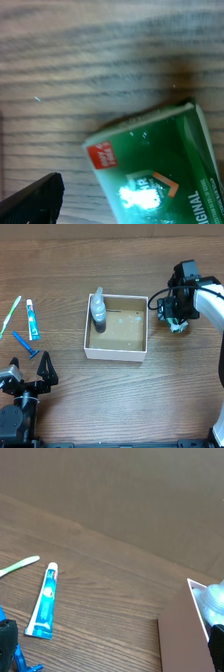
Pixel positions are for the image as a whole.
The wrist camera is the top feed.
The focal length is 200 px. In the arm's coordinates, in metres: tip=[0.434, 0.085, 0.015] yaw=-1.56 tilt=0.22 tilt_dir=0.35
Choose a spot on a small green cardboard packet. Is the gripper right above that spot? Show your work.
Small green cardboard packet: at (150, 156)
Where the gripper would land: (142, 185)
Gap right in the image ≈ 0.004 m
Gap up in the image ≈ 0.018 m
Image right, in the arm's axes = (cos(yaw), sin(yaw)) = (cos(-1.56), sin(-1.56)) = (0.011, -1.000)
Image up, in the arm's axes = (-sin(yaw), cos(yaw)) = (1.000, 0.011)
Move = gap right * image right + gap up * image up = 0.004 * (0.011, -1.000) + 0.018 * (1.000, 0.011) = (0.018, -0.004) m
Goal = tip + move = (0.434, 0.085) + (0.018, -0.004) = (0.452, 0.081) m
Distance to move = sqrt(0.018^2 + (-0.004)^2) = 0.018 m
Lined up (within 0.02 m)? 0.018 < 0.02, so yes
